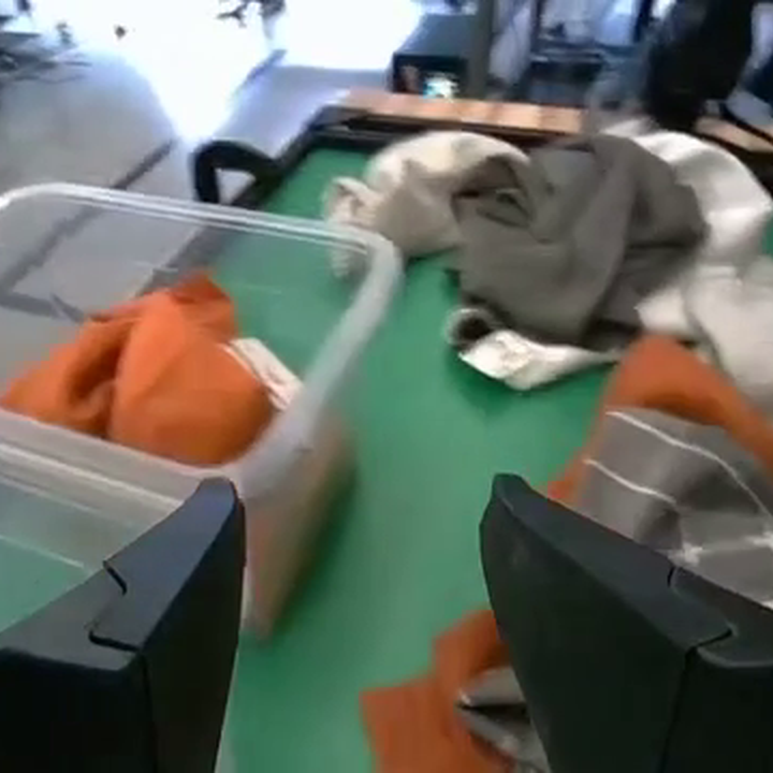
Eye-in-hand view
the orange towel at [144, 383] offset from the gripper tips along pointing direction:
18.8 cm
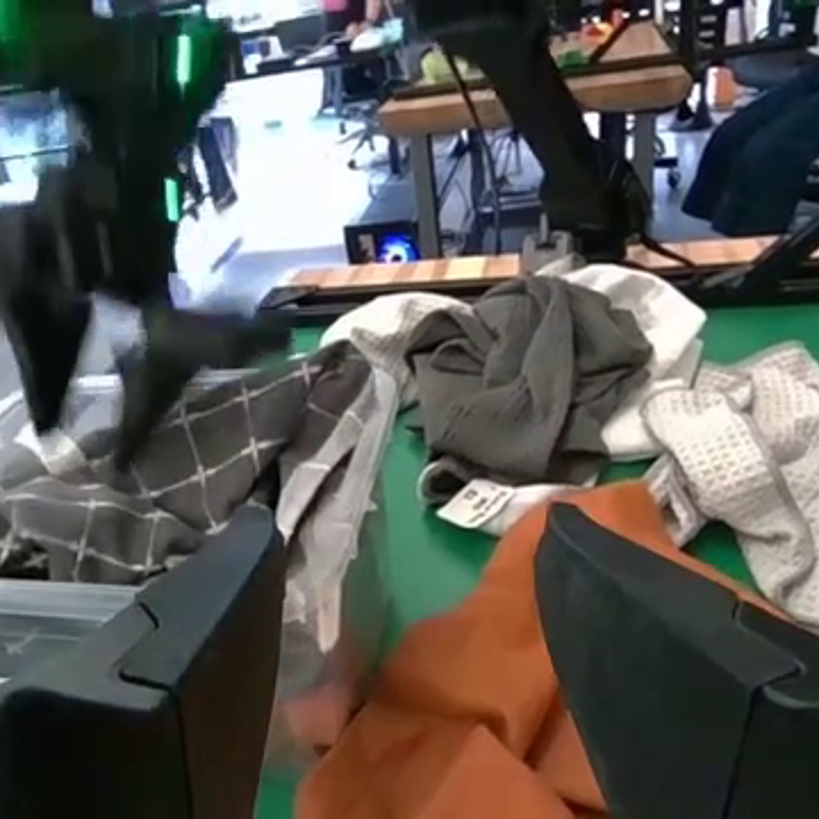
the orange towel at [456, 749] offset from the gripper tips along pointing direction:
17.8 cm
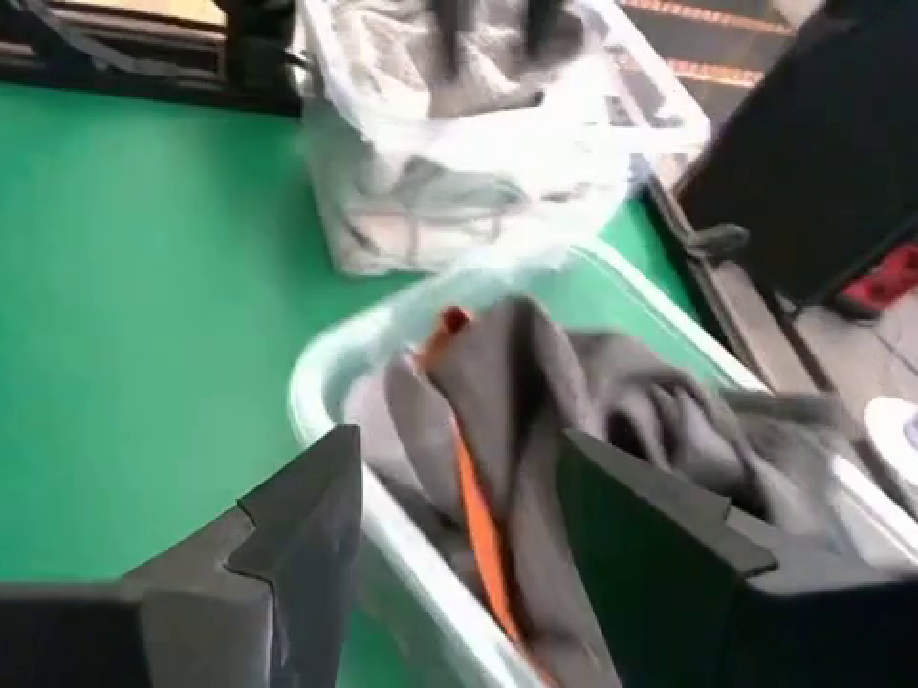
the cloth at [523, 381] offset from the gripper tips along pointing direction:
12.0 cm
